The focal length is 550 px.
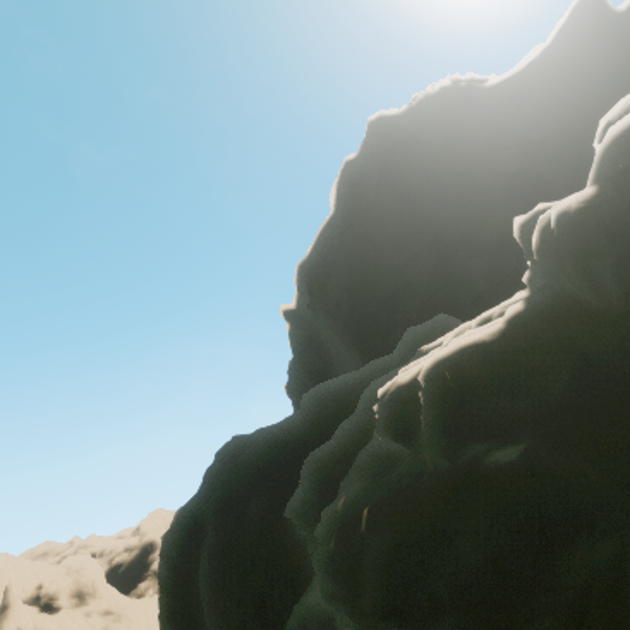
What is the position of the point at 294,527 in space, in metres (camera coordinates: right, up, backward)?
(-0.99, -8.07, -23.03)

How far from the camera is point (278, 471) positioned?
78.8 feet

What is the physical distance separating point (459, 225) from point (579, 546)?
30.8 metres

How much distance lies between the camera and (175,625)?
27488mm

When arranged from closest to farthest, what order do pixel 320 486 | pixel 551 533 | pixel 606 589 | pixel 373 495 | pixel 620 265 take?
pixel 606 589 < pixel 620 265 < pixel 551 533 < pixel 373 495 < pixel 320 486

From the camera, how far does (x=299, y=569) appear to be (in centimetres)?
2239

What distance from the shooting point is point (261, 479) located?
24355mm

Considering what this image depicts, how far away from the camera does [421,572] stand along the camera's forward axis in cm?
1011

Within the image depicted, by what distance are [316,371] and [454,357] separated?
140 feet

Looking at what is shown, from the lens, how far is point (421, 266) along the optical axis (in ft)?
129

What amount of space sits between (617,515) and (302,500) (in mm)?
10747

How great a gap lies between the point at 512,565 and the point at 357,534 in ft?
10.3

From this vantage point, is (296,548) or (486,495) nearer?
(486,495)

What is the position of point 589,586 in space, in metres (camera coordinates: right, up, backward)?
(3.63, -3.56, -8.66)

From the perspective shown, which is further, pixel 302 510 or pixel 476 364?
pixel 302 510

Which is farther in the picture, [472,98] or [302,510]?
[472,98]

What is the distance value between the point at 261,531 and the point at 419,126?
3142 centimetres

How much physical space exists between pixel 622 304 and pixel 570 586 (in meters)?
4.25

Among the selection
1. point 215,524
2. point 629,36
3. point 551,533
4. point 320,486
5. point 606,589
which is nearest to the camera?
point 606,589

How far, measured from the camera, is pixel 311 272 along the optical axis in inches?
1831

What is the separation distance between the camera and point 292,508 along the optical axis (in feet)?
63.0

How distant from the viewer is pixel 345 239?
41066 millimetres

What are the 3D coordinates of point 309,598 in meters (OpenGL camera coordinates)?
(-0.33, -8.52, -18.59)
